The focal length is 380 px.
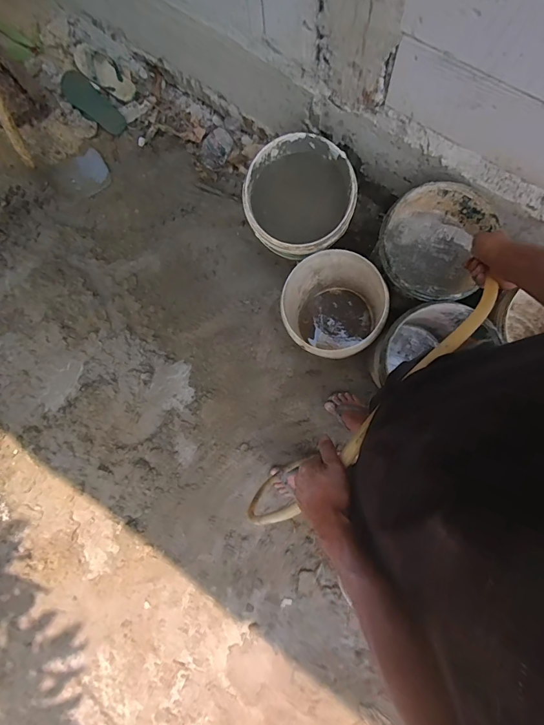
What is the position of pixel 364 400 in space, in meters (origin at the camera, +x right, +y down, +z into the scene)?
(0.321, 0.133, 1.335)

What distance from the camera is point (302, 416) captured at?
138.0 centimetres

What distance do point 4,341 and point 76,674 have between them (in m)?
1.227

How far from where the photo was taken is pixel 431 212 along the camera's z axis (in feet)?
3.684

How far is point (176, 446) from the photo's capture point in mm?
1391

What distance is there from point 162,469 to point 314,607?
734 millimetres

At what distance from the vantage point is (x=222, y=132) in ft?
4.488

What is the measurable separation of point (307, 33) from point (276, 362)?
0.923 meters

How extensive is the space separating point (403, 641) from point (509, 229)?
3.403 feet

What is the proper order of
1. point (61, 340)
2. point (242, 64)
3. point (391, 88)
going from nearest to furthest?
point (391, 88) < point (242, 64) < point (61, 340)

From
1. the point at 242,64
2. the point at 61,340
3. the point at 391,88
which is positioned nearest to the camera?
the point at 391,88

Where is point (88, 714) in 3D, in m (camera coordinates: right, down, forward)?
(-0.655, 1.261, 1.377)

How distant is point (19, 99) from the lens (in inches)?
50.85

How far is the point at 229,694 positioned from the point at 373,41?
6.400 ft

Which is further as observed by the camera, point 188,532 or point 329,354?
point 188,532

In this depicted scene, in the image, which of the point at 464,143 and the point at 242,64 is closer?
the point at 464,143

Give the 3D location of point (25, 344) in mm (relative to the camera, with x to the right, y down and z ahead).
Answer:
(-856, -62, 1337)

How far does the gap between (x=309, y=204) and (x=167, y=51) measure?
74.7cm

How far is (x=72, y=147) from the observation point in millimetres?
1436

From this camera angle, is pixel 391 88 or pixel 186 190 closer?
pixel 391 88

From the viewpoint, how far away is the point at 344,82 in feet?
3.138

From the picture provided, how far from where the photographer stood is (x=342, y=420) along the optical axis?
1.325 metres

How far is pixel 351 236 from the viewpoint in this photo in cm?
137.3
